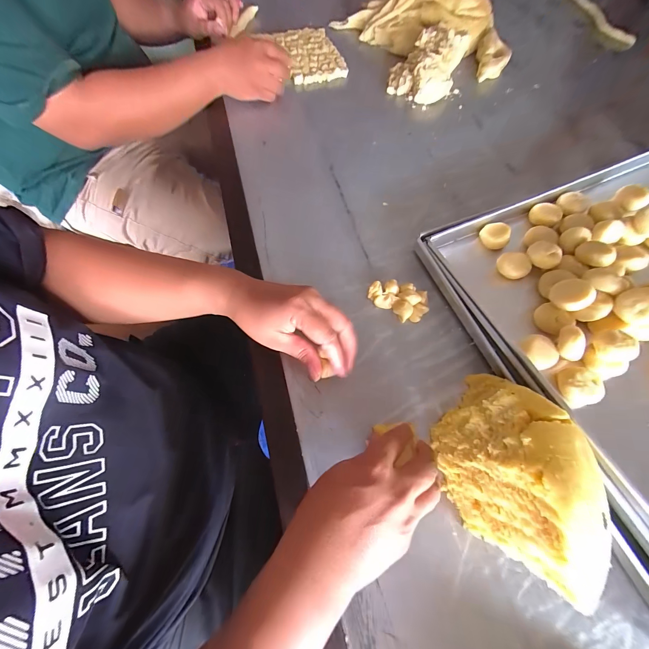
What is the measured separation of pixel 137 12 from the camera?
23.69 inches

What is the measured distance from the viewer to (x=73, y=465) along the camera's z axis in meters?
0.22

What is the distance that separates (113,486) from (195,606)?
211 millimetres

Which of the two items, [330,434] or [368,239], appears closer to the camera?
[330,434]

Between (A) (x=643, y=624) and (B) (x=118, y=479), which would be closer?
(B) (x=118, y=479)

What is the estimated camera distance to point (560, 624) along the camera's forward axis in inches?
10.28

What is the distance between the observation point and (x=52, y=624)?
16.4cm

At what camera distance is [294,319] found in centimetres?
27.5

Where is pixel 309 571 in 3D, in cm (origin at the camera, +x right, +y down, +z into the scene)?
(-1.0, 17.7, 20.3)

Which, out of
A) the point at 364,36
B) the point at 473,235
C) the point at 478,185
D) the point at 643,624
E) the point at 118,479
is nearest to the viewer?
the point at 118,479

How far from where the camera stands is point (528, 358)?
0.31m

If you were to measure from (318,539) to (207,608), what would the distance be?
0.23 metres

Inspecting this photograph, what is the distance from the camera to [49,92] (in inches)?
16.20

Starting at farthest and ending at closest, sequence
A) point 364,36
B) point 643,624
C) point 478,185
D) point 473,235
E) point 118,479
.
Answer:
point 364,36, point 478,185, point 473,235, point 643,624, point 118,479

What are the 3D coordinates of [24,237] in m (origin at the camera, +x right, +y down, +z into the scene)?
(-0.279, -0.081, 0.264)

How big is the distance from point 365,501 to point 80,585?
196 mm

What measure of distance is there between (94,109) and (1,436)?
19.43 inches

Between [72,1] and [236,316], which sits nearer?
[236,316]

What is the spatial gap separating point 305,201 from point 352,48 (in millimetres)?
520

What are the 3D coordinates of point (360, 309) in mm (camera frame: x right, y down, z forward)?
(50, -21, 389)

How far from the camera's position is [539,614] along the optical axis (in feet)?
0.86

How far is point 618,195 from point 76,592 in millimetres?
742

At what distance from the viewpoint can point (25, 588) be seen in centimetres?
15.6
